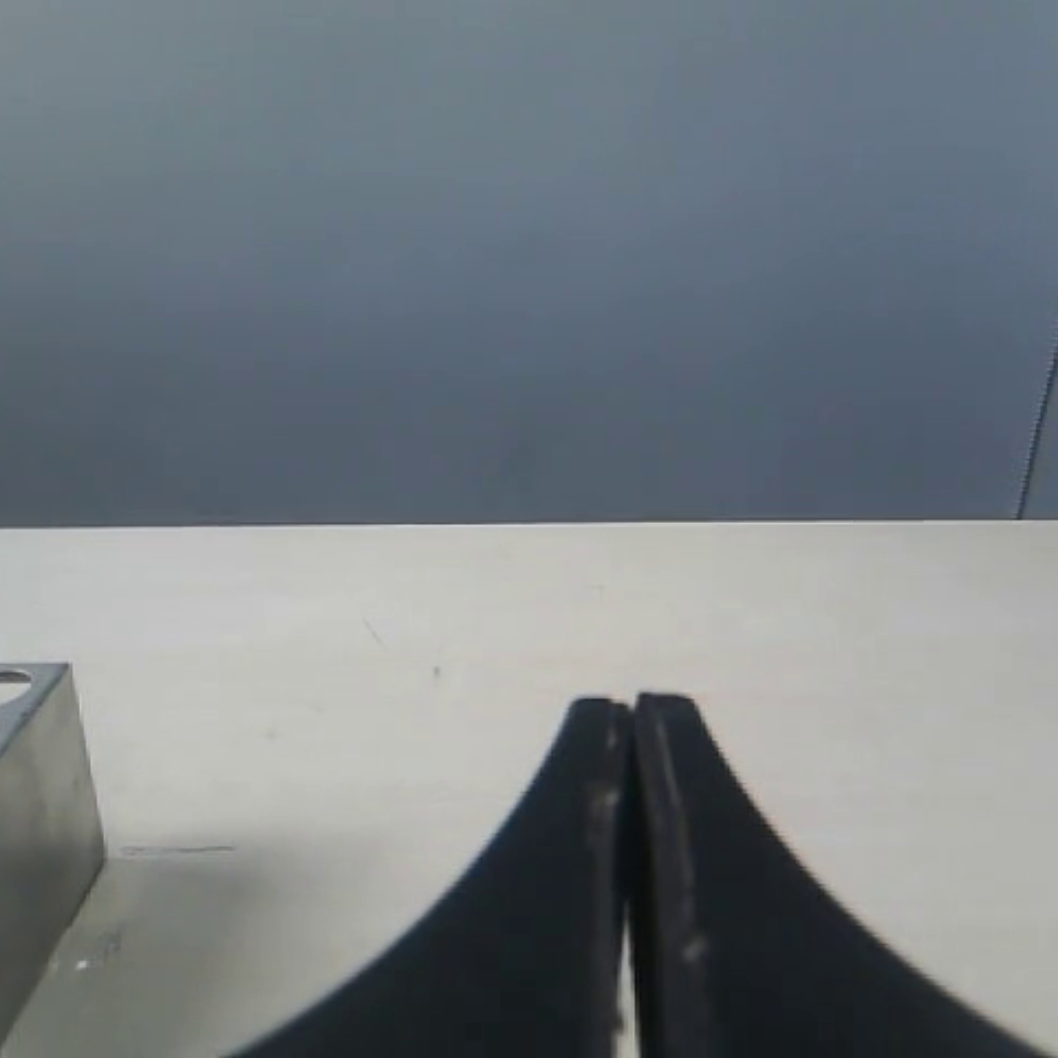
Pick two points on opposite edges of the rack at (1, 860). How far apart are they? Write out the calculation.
Physical span ≈ 11.2 cm
Edges: (20, 664), (20, 1012)
Span in pixels = 1012 − 664 = 348 px
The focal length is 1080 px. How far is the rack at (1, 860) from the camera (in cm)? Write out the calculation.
Depth = focal length × physical span ÷ span in pixels = 1080 × 11.2 ÷ 348 = 34.8 cm
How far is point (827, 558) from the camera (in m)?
0.655
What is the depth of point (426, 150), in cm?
78.5
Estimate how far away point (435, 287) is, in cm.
82.8
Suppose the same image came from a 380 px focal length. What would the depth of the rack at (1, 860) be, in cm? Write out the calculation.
Depth = focal length × physical span ÷ span in pixels = 380 × 11.2 ÷ 348 = 12.2 cm
